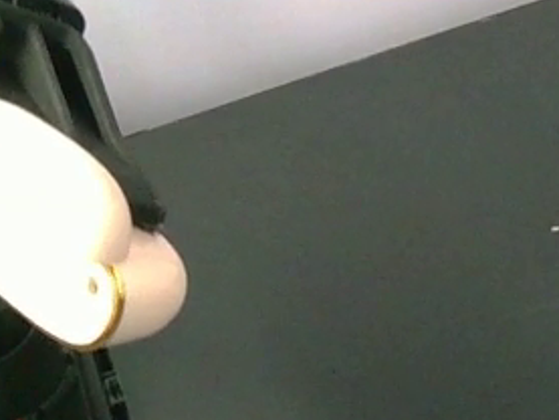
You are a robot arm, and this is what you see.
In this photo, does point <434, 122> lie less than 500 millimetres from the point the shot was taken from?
no

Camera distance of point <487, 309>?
554 millimetres

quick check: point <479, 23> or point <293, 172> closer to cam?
point <293, 172>

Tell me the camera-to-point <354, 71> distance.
790 millimetres

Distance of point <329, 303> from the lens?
582 millimetres

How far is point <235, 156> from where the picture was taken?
725 millimetres

